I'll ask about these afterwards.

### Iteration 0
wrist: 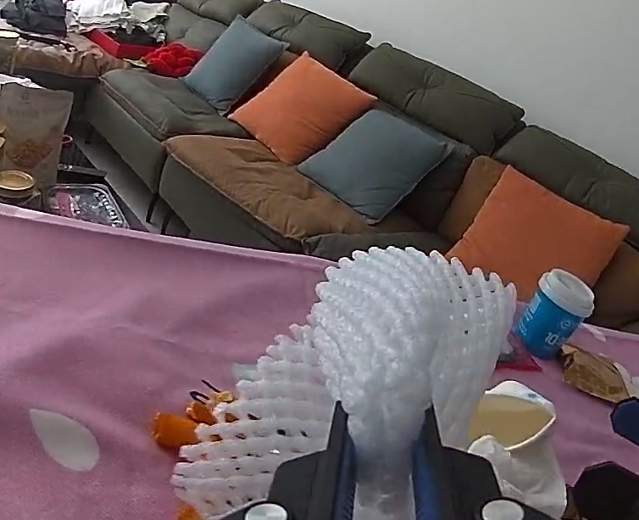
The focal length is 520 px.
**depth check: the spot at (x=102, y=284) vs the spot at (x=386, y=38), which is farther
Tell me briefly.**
I think the spot at (x=386, y=38).


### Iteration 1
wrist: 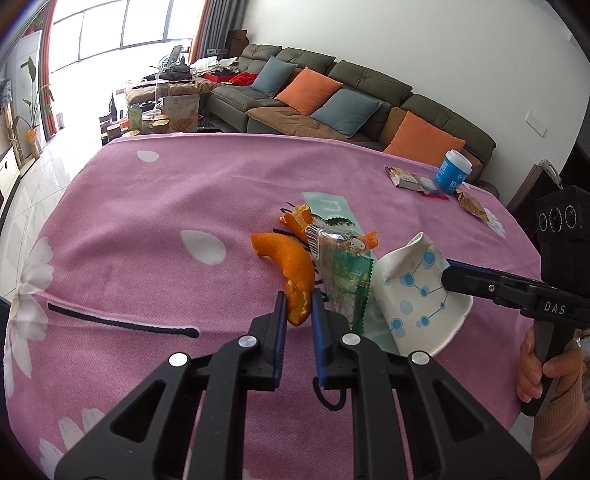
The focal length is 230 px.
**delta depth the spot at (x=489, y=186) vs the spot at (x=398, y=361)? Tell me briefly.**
The spot at (x=489, y=186) sits 3.2 feet further back.

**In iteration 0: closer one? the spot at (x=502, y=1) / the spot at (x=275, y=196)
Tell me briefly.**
That would be the spot at (x=275, y=196).

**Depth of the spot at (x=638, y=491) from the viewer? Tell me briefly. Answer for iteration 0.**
Close to 0.4 feet.


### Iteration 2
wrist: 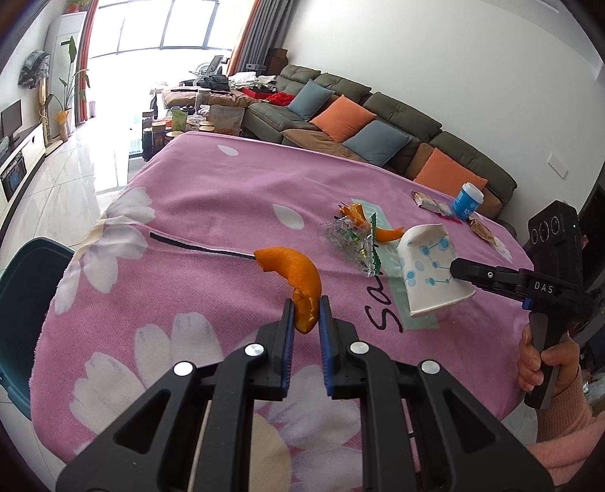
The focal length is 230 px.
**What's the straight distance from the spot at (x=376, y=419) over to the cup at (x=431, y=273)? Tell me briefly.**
About 0.6 feet, straight-line.

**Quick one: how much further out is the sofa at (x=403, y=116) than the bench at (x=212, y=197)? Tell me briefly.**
The gap is 4.1 feet.

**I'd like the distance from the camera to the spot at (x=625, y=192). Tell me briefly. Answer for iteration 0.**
The camera is 4.3 feet from the spot at (x=625, y=192).

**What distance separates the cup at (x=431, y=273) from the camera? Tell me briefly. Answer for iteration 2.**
0.6 feet from the camera.

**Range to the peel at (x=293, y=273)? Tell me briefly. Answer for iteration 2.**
0.4 feet from the camera.

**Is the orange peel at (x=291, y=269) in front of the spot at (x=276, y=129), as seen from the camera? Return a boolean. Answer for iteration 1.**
True

